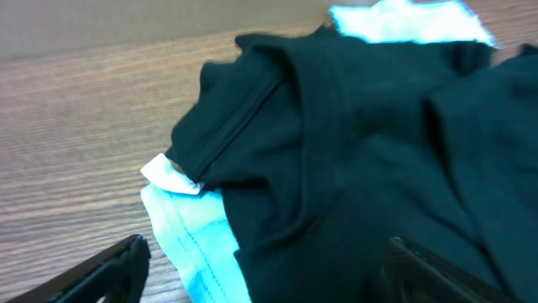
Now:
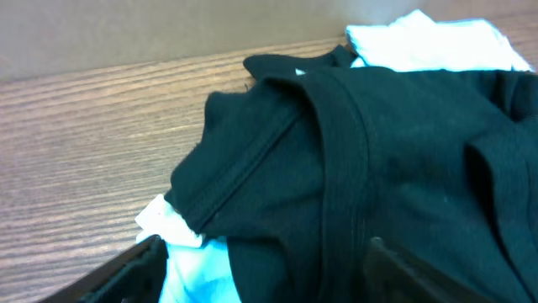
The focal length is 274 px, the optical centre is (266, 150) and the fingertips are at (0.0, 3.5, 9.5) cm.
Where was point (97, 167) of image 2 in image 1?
[101, 134]
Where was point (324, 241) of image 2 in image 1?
[304, 181]
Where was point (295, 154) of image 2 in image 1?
[279, 110]
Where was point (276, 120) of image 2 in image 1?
[263, 83]
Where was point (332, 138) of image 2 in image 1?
[309, 94]
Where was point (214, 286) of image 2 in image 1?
[211, 227]
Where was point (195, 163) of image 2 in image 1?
[192, 121]
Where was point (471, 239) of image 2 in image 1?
[428, 181]
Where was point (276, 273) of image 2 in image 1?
[264, 209]
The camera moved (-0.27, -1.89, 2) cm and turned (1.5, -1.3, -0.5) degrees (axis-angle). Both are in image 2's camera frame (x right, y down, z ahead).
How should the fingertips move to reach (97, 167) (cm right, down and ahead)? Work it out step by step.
In image 1: (101, 134)
Lens distortion: small
Without the rotation = (101, 134) rotated by (-1.5, 1.3, 0.5) degrees = (110, 140)
Shift in y = 140 − 167 = -27 px
Pixels from centre = 140 − 150 = -10 px
Depth = (focal length × move down − pixels from centre × move ahead) ÷ shift = (274 × (-1.89) − (-10) × 2) ÷ (-27) = (-517.86 − (-20)) ÷ (-27) = -497.86 ÷ (-27) = 18.4 cm
Right of the camera ≈ -11.5 cm
Down from the camera ≈ 1.1 cm
From the fingertips = (right, down, depth) − fingertips = (-11.5, 1.1, 18.4) − (0.0, 3.5, 9.5) = (-11.5, -2.4, 8.9) cm
Between the fingers? no
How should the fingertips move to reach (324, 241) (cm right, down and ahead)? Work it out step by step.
In image 1: (304, 181)
Lens distortion: small
Without the rotation = (304, 181) rotated by (-1.5, 1.3, 0.5) degrees = (310, 189)
Shift in y = 189 − 241 = -52 px
Pixels from centre = 189 − 150 = 39 px
Depth = (focal length × move down − pixels from centre × move ahead) ÷ shift = (274 × (-1.89) − 39 × 2) ÷ (-52) = (-517.86 − 78) ÷ (-52) = -595.86 ÷ (-52) = 11.5 cm
Right of the camera = (x − centre x) × depth ÷ focal length = (324 − 266) × 11.5 ÷ 274 = 2.4 cm
Down from the camera = (y − centre y) × depth ÷ focal length = (241 − 150) × 11.5 ÷ 274 = 3.8 cm
From the fingertips = (right, down, depth) − fingertips = (2.4, 3.8, 11.5) − (0.0, 3.5, 9.5) = (2.4, 0.3, 2.0) cm
Between the fingers? no
